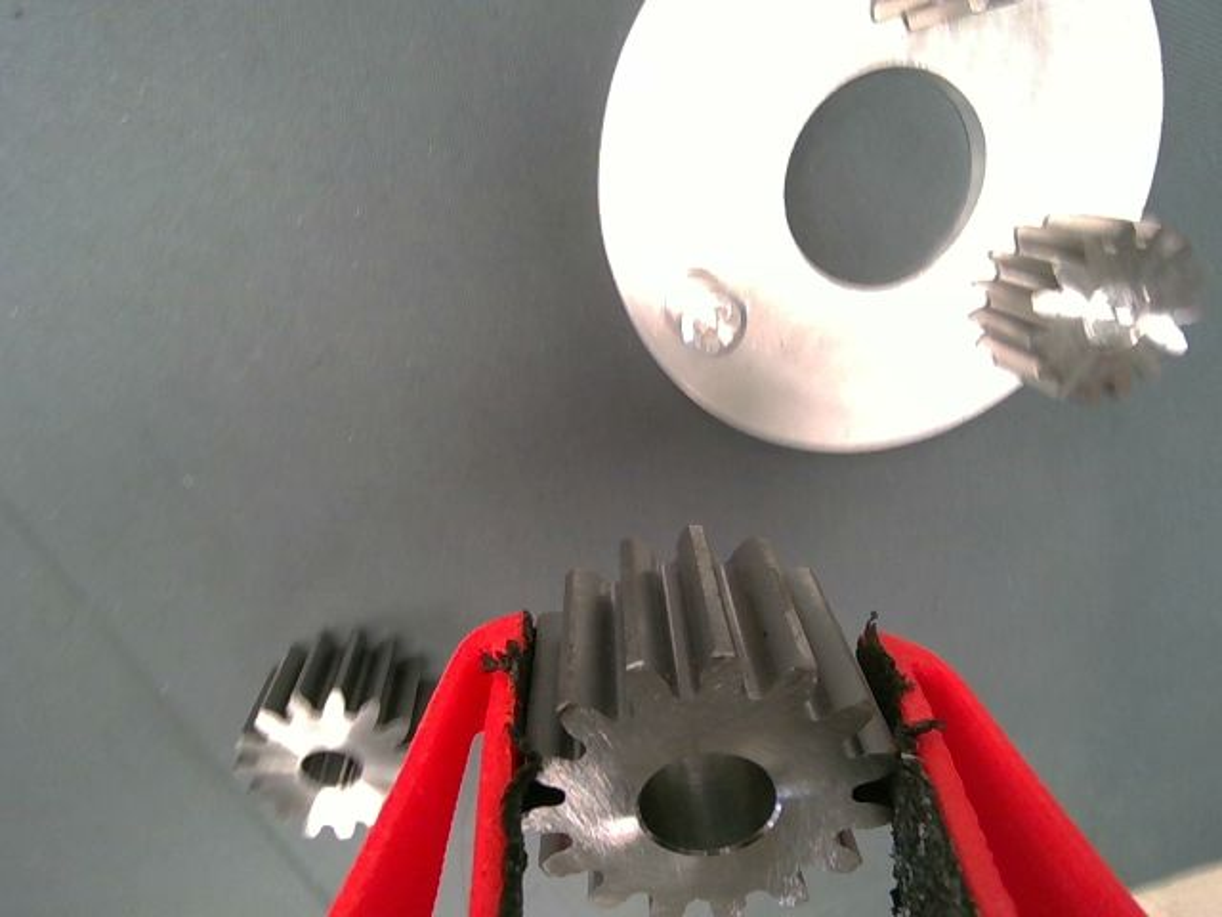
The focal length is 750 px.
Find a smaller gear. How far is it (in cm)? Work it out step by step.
Position in the image: (1093, 297)
Opposite edges: (1088, 218), (1088, 400)
Apparent size = 400 - 218 = 182 px
Actual size ≈ 4.4 cm
Distance = focal length · actual size / apparent size = 750 · 4.4 / 182 = 18.1 cm
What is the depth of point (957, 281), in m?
0.197
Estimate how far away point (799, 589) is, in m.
0.090
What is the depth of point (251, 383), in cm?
19.1
